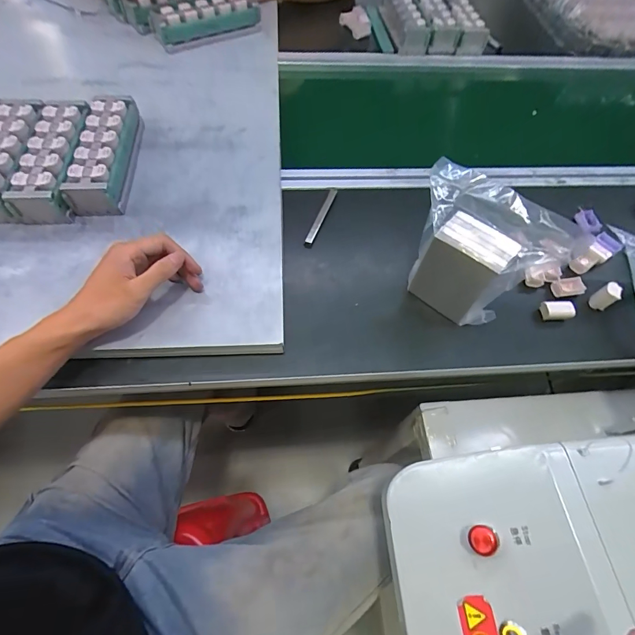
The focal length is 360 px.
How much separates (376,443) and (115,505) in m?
0.710

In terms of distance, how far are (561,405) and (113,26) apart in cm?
103.9

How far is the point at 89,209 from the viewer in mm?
457

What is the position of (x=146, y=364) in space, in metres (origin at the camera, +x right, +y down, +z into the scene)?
(-0.192, 0.052, 0.406)

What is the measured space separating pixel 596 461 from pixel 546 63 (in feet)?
3.184

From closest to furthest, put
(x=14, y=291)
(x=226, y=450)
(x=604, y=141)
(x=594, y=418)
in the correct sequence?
(x=14, y=291), (x=594, y=418), (x=604, y=141), (x=226, y=450)

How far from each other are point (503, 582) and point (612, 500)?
0.121 m

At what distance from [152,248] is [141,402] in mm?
211

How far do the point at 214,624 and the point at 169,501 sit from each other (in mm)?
174

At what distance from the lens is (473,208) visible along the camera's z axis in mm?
378

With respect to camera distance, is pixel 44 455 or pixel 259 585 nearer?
pixel 259 585

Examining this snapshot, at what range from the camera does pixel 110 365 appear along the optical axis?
40.0 centimetres

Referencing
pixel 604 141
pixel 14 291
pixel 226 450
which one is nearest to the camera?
pixel 14 291

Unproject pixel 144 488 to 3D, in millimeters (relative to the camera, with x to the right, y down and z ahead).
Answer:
(-233, 230, 487)

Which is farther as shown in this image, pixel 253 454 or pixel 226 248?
pixel 253 454

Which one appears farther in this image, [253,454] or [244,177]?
[253,454]

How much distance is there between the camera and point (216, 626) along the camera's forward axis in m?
0.395

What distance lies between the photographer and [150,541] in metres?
0.467

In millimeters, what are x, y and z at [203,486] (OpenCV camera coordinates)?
(-317, 471, 1009)

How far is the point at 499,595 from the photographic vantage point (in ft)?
1.029

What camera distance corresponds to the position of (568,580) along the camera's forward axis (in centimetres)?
29.4

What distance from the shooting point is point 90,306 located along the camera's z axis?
34.6 cm

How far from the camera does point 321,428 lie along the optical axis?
1057 millimetres
